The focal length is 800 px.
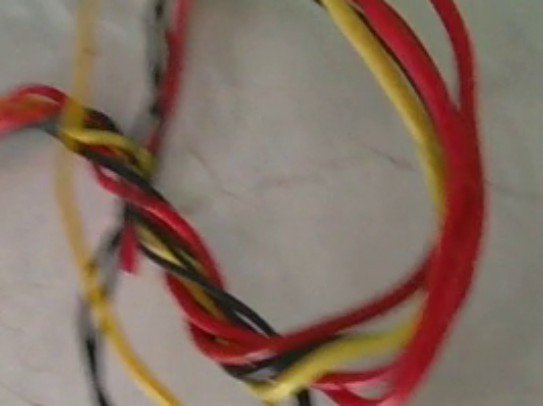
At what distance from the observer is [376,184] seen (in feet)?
0.56

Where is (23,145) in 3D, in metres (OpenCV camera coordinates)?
(-0.067, -0.016, 0.213)

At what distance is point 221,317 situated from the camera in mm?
152

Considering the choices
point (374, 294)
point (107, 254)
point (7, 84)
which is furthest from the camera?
point (7, 84)

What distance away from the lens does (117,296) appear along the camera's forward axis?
192 mm

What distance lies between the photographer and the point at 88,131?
0.19m

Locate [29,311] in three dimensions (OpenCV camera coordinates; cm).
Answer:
(-6.2, 2.8, 20.1)

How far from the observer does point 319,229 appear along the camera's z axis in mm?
174

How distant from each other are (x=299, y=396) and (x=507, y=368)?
41 millimetres

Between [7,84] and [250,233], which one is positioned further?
[7,84]

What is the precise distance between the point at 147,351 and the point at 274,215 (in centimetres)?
4.4

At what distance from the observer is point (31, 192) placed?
208mm

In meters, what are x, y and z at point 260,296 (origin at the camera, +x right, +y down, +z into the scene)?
(-0.003, 0.021, 0.177)

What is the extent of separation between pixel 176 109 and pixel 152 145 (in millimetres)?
11

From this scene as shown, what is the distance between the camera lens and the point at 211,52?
0.19 meters

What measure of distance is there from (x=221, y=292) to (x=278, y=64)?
5.9 cm

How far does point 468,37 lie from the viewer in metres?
0.17

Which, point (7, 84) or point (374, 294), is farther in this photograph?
point (7, 84)

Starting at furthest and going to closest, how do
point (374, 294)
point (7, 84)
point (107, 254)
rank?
point (7, 84)
point (107, 254)
point (374, 294)

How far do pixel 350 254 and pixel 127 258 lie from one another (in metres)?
0.06

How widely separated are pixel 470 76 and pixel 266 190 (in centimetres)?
4.9

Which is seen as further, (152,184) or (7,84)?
(7,84)

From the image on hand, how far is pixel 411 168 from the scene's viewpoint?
0.554 ft
